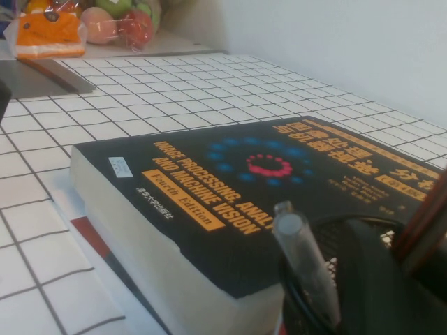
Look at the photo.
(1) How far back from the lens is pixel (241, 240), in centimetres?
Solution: 22.5cm
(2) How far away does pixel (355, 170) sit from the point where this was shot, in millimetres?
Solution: 333mm
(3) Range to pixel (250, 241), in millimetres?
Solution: 226mm
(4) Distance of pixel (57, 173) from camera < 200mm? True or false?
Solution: false
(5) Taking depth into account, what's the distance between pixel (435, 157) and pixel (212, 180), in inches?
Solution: 15.7in
